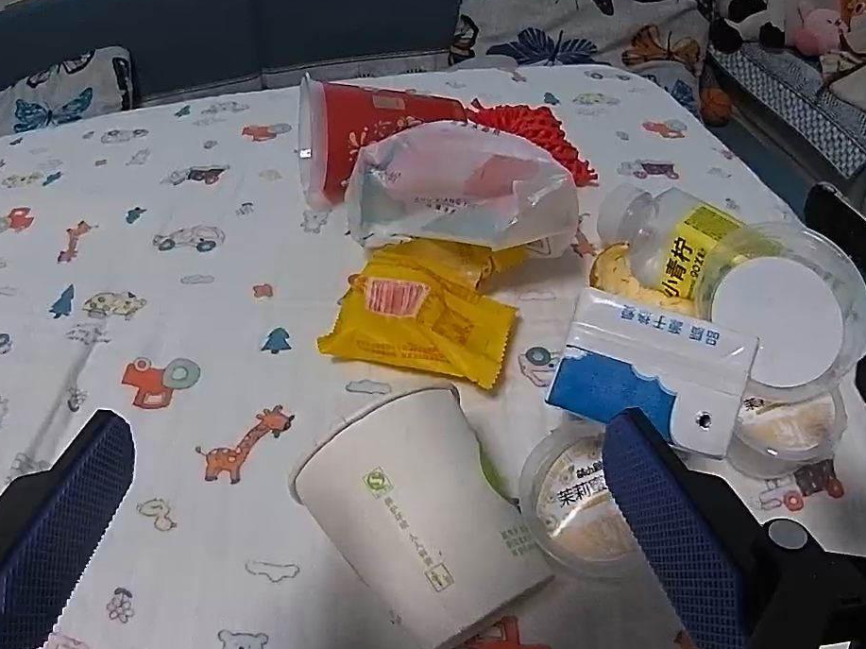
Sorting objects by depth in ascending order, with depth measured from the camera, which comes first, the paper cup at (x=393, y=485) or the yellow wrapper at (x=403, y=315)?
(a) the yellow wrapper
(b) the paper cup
(b) the paper cup

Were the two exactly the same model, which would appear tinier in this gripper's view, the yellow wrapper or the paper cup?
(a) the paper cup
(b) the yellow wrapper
(b) the yellow wrapper

